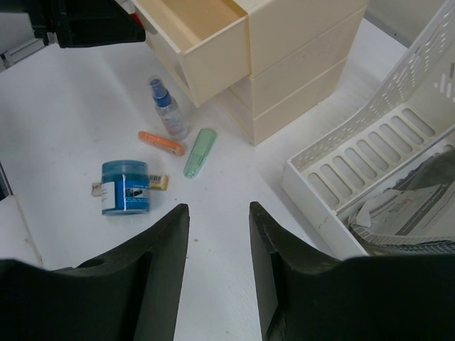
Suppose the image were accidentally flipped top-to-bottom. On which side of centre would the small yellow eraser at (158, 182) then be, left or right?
left
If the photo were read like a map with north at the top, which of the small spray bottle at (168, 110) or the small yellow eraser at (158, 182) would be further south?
the small yellow eraser
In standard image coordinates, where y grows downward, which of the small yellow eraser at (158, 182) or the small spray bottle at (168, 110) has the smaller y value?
the small spray bottle
